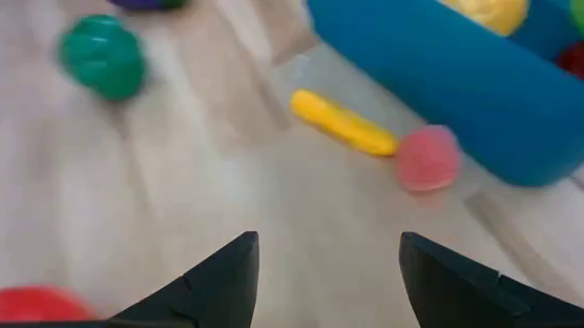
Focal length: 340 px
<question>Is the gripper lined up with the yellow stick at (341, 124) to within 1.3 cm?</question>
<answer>no</answer>
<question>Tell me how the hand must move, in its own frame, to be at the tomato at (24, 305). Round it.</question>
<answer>The TCP reaches the tomato at (24, 305) after a tool-frame translation of 11 cm left, 3 cm down and 1 cm forward.</answer>
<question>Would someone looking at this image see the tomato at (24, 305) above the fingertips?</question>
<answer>No.</answer>
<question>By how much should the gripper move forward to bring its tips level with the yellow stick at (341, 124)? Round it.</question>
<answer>Roughly 7 cm ahead of the tips.</answer>
